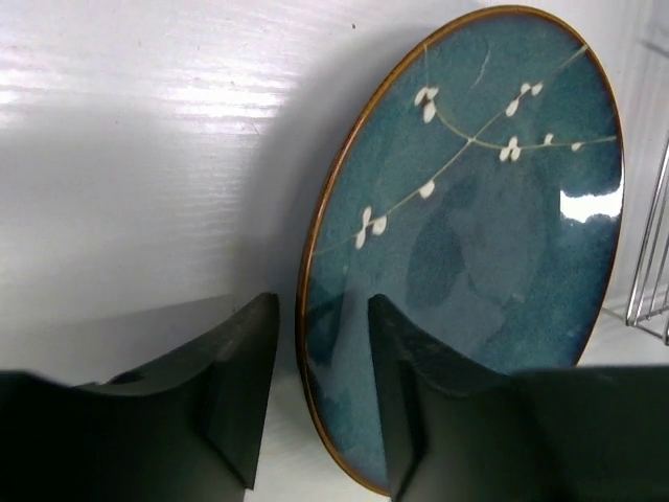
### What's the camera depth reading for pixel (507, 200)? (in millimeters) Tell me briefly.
Around 202mm.

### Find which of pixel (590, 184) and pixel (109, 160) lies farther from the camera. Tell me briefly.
Pixel (590, 184), I'd say.

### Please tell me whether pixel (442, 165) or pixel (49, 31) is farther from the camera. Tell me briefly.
Pixel (442, 165), I'd say.

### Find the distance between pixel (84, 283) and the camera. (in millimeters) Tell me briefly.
About 114mm.

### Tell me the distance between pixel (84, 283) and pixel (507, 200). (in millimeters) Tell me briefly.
Estimated: 182mm.

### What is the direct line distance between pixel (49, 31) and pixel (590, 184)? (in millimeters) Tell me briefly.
approx 239mm

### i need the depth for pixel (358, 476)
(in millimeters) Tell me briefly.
Roughly 152mm.

